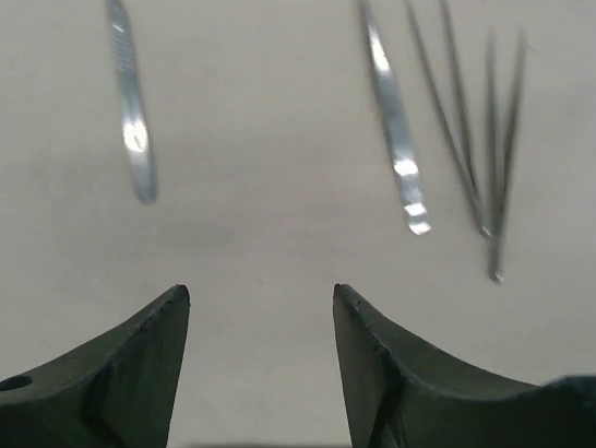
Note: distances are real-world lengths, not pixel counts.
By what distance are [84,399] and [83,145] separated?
193 mm

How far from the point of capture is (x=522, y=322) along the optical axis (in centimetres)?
24.4

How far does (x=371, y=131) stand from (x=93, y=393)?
0.188 metres

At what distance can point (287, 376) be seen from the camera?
250 mm

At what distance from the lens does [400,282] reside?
0.240m

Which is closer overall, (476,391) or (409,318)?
(476,391)

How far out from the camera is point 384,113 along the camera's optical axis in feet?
0.734

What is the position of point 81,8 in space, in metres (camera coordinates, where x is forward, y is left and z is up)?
(0.214, 0.112, 0.112)

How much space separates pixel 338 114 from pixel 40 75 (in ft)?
0.525

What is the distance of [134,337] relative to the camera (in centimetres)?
9.6

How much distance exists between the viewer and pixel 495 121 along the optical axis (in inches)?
8.84

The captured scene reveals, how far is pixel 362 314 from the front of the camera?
0.371 ft

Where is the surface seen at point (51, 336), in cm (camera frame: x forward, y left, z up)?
(24.6, 14.6, -6.6)

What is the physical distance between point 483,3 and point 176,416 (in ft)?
0.936

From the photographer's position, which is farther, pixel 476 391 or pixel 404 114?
pixel 404 114

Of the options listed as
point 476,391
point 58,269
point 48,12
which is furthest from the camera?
point 58,269

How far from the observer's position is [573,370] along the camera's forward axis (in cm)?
24.9

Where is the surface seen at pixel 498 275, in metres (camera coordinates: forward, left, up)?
(0.239, -0.112, -0.029)

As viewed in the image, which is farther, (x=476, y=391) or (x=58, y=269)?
(x=58, y=269)

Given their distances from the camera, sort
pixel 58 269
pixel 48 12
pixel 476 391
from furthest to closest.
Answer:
pixel 58 269
pixel 48 12
pixel 476 391

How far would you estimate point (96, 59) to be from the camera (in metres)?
0.219

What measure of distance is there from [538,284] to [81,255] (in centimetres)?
25.8

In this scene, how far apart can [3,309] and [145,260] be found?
0.092 metres
